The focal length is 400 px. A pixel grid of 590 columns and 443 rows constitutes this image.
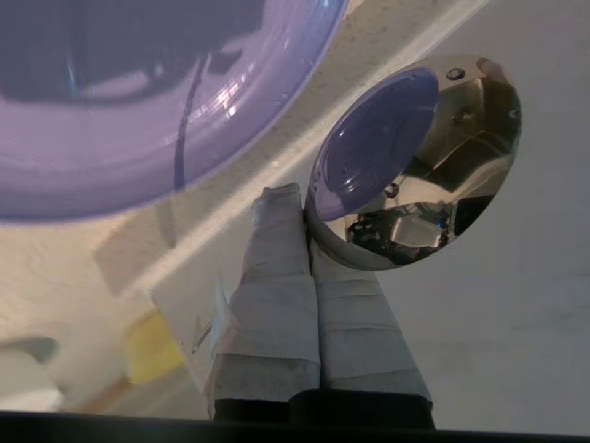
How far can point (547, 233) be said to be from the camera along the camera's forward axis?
0.21 meters

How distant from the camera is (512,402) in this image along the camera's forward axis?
197 millimetres

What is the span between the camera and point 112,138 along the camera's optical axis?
0.18 meters

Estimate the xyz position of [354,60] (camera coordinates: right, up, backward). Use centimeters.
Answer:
(3.2, 9.0, -22.3)

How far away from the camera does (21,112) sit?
0.472 ft

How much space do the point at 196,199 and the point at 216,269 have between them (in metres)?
0.05

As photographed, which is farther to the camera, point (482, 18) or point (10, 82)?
point (482, 18)

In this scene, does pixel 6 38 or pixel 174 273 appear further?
pixel 174 273

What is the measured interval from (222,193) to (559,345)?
7.55 inches

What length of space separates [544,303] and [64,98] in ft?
0.78

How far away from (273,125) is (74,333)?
26.9cm

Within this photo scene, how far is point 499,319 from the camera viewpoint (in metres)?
0.20

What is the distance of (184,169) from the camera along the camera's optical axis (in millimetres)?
212

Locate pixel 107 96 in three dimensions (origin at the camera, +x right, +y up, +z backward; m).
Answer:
(-0.081, 0.054, -0.163)

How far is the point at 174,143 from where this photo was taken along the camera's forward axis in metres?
0.20

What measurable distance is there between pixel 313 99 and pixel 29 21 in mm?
143

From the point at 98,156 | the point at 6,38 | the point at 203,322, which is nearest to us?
the point at 6,38

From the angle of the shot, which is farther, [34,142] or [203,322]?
[203,322]

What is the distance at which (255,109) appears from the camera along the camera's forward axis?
21.2cm

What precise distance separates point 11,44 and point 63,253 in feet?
0.49

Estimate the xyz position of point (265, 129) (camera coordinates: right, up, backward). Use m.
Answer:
(-0.017, 0.051, -0.219)

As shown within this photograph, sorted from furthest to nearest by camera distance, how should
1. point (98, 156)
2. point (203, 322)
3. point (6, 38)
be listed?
point (203, 322), point (98, 156), point (6, 38)

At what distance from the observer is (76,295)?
0.29 metres
